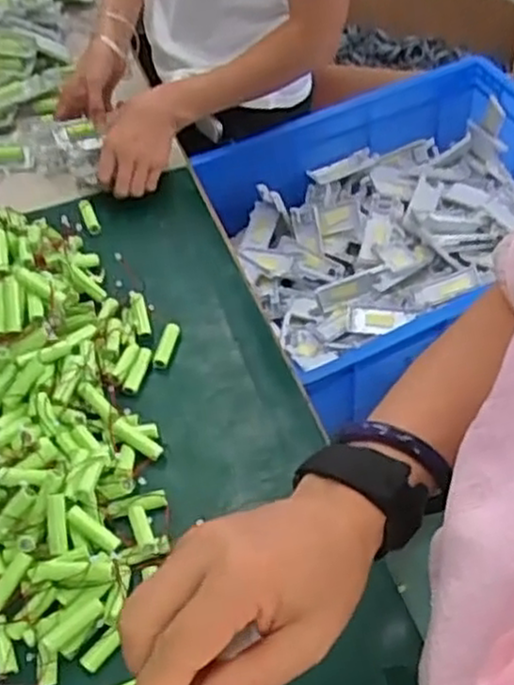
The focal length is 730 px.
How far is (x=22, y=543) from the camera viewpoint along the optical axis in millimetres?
594

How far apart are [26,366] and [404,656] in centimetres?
42.8

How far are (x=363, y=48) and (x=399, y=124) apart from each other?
3.070ft

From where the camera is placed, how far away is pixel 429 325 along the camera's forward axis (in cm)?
81.5

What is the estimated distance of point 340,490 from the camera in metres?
0.341

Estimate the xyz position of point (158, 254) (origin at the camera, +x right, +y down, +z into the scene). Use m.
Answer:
(-0.106, -0.094, 0.859)

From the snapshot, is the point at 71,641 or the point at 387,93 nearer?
the point at 71,641

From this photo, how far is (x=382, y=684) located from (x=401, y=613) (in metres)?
0.053

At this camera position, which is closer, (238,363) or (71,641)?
(71,641)

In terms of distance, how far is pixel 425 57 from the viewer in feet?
6.422

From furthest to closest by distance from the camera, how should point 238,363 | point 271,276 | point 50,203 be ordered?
point 271,276
point 50,203
point 238,363

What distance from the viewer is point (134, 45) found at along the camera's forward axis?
1.018 m

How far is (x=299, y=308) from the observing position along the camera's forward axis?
1.003 metres

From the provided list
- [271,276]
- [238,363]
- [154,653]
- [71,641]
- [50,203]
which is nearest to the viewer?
[154,653]

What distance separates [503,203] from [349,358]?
403 mm

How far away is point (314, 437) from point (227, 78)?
0.453 meters

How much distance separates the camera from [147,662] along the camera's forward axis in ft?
0.932

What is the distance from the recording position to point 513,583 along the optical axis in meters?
0.251

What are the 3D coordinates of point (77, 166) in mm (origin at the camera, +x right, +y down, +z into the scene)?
(-208, -204, 926)

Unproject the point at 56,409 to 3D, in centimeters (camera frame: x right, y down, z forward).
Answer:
(-18.0, 6.6, 69.3)

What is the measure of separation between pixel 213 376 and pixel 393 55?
4.876 feet

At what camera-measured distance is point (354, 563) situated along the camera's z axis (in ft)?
1.052

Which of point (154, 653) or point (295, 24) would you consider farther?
point (295, 24)
